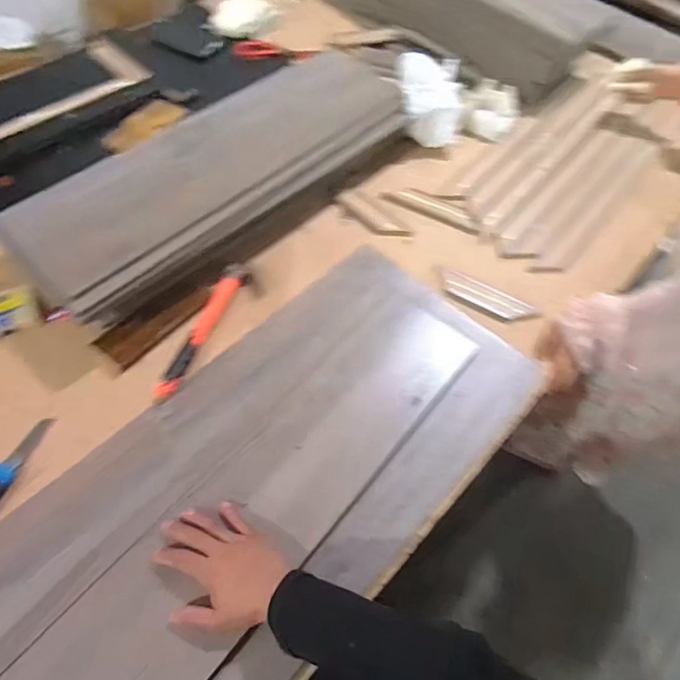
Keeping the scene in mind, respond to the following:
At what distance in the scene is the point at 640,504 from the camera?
151.6 centimetres

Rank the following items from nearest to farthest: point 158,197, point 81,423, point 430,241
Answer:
point 81,423 < point 158,197 < point 430,241

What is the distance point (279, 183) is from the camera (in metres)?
0.729

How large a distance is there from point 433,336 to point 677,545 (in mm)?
1422

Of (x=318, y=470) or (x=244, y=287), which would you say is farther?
(x=244, y=287)

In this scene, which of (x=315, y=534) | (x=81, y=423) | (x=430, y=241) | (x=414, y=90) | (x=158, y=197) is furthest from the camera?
(x=414, y=90)

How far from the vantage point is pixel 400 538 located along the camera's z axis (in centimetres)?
52.5

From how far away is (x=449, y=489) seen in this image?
22.12 inches

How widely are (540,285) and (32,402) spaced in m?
0.769

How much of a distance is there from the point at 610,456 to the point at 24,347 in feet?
3.976

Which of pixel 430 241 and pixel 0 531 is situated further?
pixel 430 241

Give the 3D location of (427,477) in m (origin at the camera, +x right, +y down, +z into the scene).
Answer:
(0.116, 0.181, 0.563)

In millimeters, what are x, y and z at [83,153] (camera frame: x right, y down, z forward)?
(-493, -357, 932)

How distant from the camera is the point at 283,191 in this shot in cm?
73.8

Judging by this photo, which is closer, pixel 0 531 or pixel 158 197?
pixel 0 531

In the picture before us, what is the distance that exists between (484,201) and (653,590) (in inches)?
60.24

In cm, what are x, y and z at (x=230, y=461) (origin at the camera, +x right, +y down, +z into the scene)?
(-13.6, 15.7, 56.2)

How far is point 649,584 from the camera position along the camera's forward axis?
146.1 centimetres

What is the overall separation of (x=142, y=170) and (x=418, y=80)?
541mm

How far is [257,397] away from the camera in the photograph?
2.011 ft

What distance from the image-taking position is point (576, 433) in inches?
41.27

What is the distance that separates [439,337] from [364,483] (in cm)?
25.3

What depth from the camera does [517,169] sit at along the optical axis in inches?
35.18
